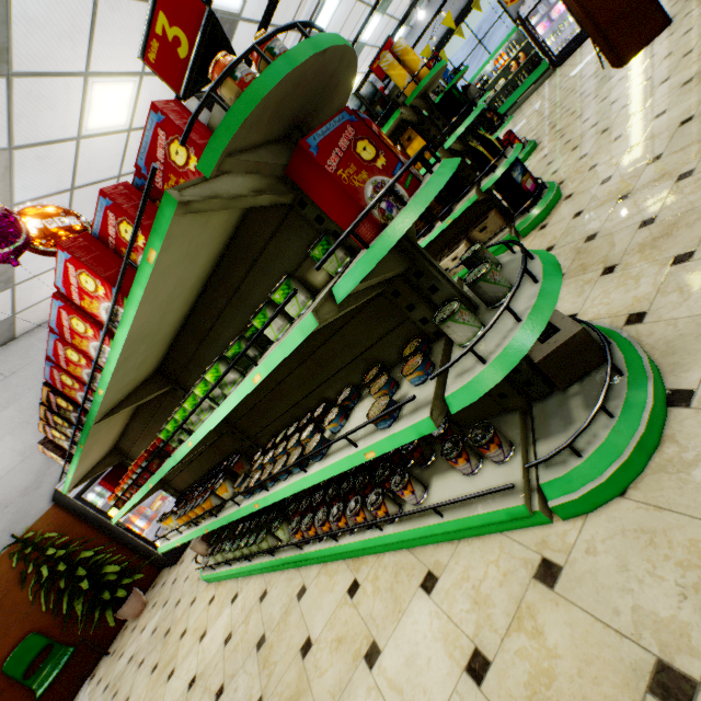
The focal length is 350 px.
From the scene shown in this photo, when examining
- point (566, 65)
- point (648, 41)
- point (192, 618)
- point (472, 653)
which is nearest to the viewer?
point (472, 653)

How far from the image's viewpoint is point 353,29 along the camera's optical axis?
9297 mm

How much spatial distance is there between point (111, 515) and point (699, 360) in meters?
7.43

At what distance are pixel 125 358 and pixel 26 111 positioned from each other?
4.18 metres

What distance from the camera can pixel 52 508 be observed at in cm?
607

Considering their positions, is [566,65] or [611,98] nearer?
[611,98]

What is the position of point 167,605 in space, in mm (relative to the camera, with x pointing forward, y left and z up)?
(4848, 2537, -3522)

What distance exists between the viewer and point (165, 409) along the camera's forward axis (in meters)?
3.21

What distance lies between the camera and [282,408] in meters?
2.63

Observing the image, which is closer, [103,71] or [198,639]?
[198,639]

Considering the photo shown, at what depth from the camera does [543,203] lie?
3854 mm

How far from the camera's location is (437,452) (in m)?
2.18

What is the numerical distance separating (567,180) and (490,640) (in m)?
4.62

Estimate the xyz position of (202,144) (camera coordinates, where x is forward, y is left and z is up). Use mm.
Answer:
(1430, 605, 842)

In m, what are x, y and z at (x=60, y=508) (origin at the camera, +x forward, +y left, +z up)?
(6.14, 5.07, -2.77)

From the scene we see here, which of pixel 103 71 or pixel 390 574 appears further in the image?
pixel 103 71

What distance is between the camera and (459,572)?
1670mm

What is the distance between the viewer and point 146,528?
6.09m

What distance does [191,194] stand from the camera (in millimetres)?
1160

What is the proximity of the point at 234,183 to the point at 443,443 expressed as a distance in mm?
1683

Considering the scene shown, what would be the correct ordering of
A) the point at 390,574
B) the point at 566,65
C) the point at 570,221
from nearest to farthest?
the point at 390,574, the point at 570,221, the point at 566,65

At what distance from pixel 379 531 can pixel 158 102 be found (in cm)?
237

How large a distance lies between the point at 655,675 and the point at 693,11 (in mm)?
7744
